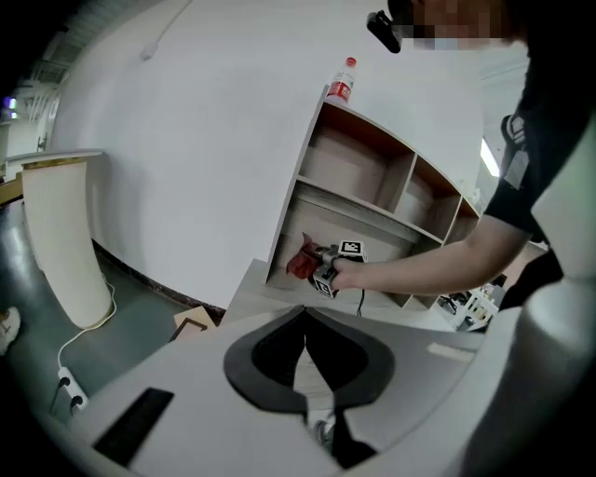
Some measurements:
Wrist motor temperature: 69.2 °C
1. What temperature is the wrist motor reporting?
69.2 °C
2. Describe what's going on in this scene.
A person in a dark short-sleeved top is leaning in and holding a device with a black-and-white marker on it, next to something red in a shelf unit. The shelves stand against a plain white wall, with a bottle on top. On the left, a power strip lies on the floor near a pale, column-like stand.
3. depth of pixel <244, 283>
[centimetres] Reply in plain English.
From where the picture was taken, pixel <244, 283> is about 41.0 centimeters away.
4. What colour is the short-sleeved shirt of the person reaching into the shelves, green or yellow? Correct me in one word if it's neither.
Black
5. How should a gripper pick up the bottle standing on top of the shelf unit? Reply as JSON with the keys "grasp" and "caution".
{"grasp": "Close around the middle of the body from the side, keeping it upright", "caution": "Squeeze gently so the plastic doesn't buckle, and avoid knocking it off the top"}
